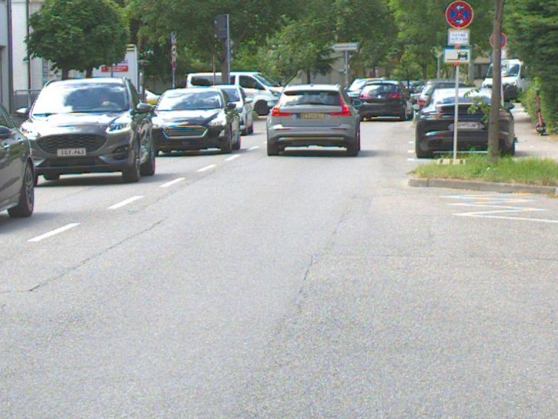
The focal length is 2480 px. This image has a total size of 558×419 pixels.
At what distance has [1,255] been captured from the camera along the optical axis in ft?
69.6

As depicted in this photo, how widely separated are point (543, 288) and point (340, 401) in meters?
6.82

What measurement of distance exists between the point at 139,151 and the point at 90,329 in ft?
74.7

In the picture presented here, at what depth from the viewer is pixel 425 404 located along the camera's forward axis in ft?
38.3

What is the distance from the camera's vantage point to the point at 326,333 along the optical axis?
588 inches

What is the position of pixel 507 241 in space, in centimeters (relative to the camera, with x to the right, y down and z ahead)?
(216, 30, 2340)

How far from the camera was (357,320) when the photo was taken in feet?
51.7

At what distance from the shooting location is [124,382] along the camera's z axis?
41.0 feet

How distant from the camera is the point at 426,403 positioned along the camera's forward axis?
11.8m

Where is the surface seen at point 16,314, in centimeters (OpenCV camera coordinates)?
(-170, 68, 1616)

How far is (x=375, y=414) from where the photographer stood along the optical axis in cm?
1135

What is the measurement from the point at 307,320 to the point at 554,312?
1.79 m

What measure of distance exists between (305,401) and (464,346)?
2.79 meters

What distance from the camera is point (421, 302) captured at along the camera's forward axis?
1725 centimetres

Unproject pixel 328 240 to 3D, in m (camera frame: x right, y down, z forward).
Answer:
(0.47, 0.29, 23.36)

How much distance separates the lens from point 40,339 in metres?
14.5
